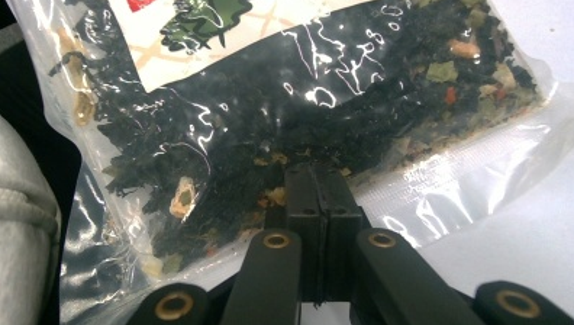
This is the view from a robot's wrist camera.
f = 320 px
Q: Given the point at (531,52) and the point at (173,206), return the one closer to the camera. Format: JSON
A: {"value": "point at (173,206)"}
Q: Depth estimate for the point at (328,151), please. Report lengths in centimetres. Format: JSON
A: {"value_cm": 9.8}
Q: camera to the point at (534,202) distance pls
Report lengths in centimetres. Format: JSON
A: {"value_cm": 11.0}
